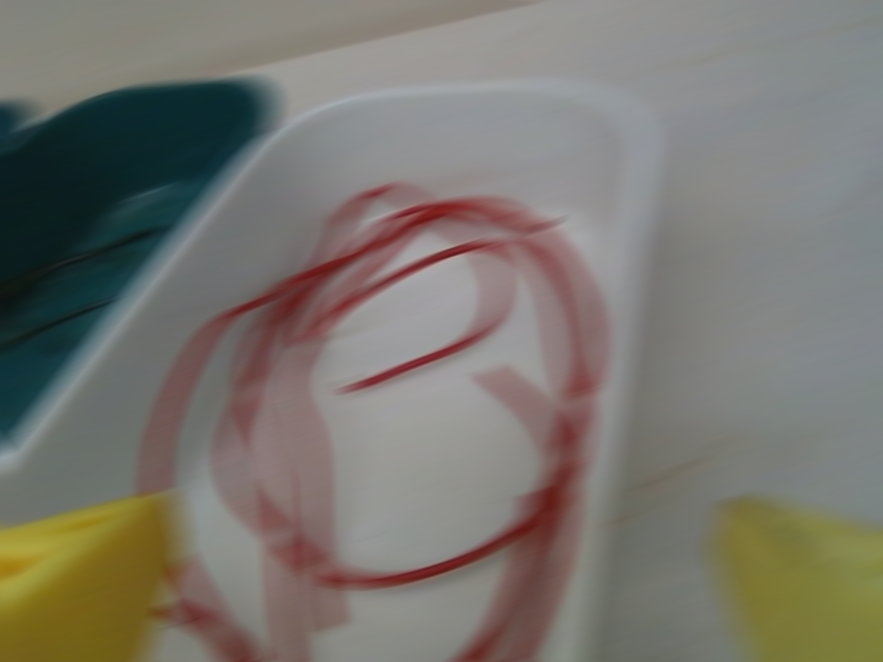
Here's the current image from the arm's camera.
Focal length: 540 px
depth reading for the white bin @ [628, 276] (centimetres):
14.4
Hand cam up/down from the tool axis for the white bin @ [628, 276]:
up
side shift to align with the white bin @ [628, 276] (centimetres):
right by 4.8
